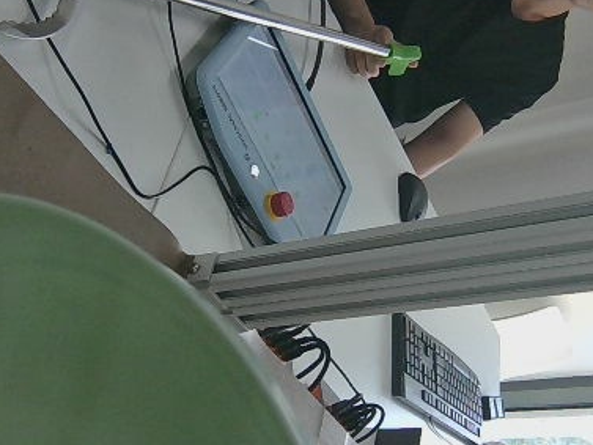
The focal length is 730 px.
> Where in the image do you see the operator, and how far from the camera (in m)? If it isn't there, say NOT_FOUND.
(508, 3), 1.447 metres
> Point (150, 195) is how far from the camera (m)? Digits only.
0.697
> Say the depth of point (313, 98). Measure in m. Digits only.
1.062
